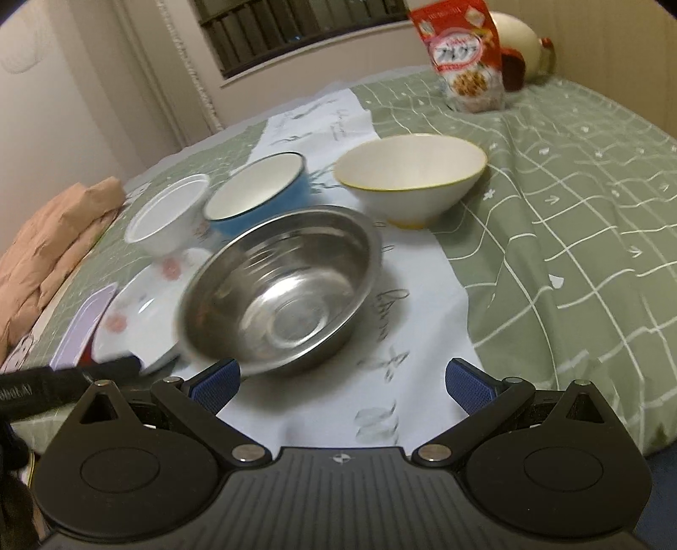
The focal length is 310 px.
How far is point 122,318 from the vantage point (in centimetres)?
33.5

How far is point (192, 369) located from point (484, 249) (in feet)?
0.871

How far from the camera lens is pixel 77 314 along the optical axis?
0.366m

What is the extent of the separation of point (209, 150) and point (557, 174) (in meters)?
1.060

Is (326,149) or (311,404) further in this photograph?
(326,149)

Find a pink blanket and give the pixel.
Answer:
(47, 236)

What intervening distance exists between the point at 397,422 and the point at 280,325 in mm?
137

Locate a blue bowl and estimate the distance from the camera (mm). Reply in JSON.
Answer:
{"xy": [257, 193], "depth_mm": 405}

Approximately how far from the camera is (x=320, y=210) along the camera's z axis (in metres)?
0.271

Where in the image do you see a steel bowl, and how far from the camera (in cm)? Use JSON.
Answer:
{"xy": [281, 292], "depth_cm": 28.6}

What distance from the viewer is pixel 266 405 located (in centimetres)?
19.9

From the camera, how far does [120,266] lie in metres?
0.510

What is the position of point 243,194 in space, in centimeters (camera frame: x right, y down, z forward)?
(-13.5, -12.5, 40.2)

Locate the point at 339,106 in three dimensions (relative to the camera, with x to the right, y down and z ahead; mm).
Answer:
(-10, -484, 756)

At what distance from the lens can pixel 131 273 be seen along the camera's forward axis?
17.98 inches

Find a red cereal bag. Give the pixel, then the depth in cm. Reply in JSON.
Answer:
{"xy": [463, 50], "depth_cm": 45.1}

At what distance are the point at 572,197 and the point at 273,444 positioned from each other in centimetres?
32.9

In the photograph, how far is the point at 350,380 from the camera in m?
0.191

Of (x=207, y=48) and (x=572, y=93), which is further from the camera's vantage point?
(x=207, y=48)

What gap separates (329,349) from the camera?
7.86 inches

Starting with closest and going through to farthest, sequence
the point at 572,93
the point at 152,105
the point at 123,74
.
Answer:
1. the point at 572,93
2. the point at 123,74
3. the point at 152,105

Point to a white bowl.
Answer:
[168,216]

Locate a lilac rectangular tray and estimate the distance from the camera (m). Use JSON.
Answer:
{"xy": [82, 326], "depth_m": 0.368}
